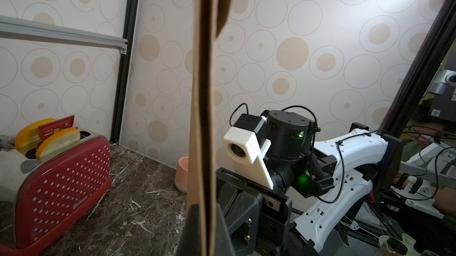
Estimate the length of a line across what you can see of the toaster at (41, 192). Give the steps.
Actual span ~ 22.2 cm
Opposite edges: (4, 149), (70, 226)
Span in pixels = sqrt((70 - 4)**2 + (226 - 149)**2) = 101 px
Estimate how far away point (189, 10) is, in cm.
73.5
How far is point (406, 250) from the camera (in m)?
0.550
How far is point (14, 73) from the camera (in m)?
0.483
